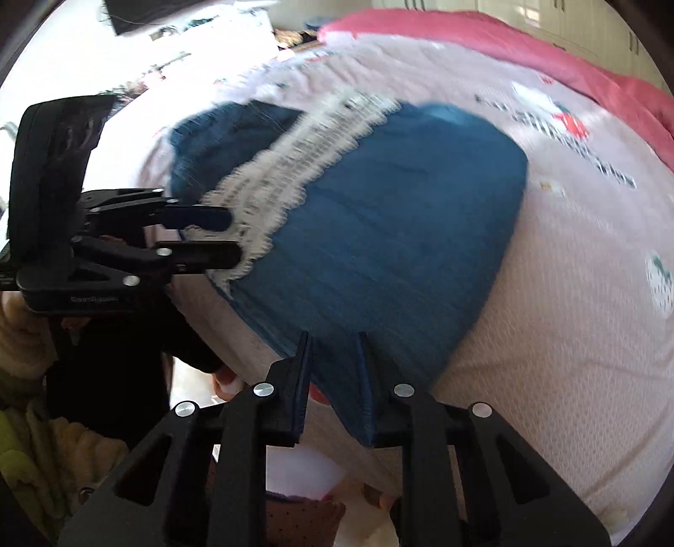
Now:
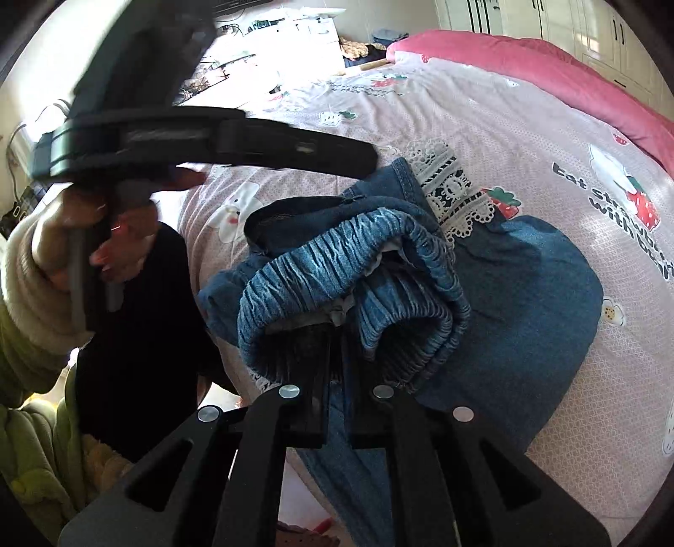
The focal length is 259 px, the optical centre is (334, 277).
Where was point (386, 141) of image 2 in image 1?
[317, 98]
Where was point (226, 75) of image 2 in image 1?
[163, 76]
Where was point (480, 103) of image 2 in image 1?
[406, 63]
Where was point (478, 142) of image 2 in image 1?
[402, 88]
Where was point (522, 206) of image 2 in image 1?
hidden
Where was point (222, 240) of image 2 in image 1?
hidden
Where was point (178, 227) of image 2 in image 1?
hidden
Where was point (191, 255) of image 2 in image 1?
hidden
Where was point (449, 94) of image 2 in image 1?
[377, 59]
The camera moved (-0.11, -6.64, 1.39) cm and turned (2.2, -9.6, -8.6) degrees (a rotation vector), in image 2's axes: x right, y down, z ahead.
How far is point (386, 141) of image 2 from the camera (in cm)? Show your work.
In image 1: (317, 98)
Lens distortion: too large to triangulate
Estimated depth ≈ 30.5 cm
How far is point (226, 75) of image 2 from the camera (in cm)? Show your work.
In image 1: (163, 76)
Lens distortion: too large to triangulate
Estimated depth ≈ 105.5 cm
